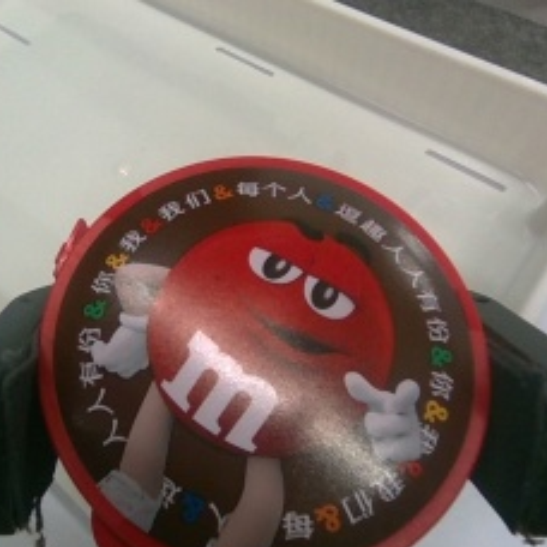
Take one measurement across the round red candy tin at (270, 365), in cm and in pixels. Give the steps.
Real span ≈ 6.5 cm
Edges: (41, 365), (485, 365)
Span in pixels = 485 - 41 = 444 px
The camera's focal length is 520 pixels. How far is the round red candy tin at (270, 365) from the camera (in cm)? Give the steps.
Distance from the camera = focal length × real span / span in pixels = 520 × 6.5 / 444 = 7.6 cm
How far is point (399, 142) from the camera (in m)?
0.23
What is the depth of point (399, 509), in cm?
7.0
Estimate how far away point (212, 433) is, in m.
0.07
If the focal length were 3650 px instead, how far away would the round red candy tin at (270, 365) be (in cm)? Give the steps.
Distance from the camera = focal length × real span / span in pixels = 3650 × 6.5 / 444 = 53.4 cm
